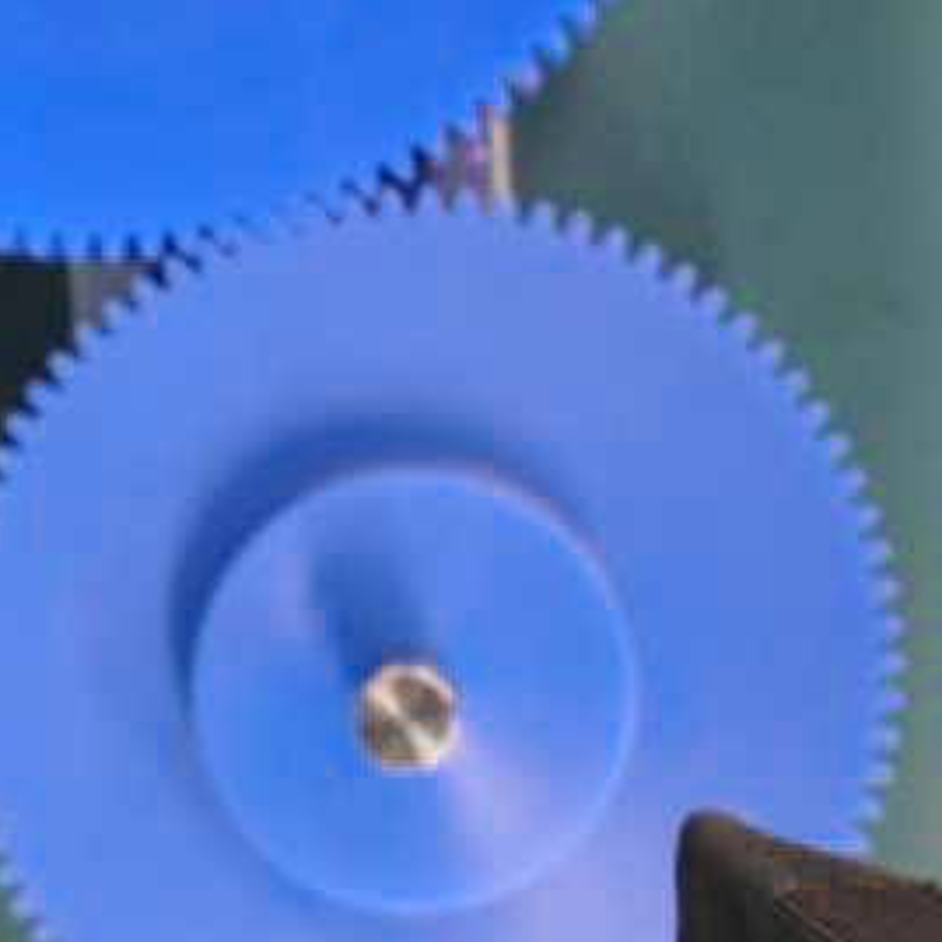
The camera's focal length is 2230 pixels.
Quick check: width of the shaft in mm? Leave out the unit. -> 12
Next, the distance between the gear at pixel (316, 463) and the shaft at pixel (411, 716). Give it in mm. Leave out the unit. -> 40
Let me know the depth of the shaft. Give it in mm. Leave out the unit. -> 256
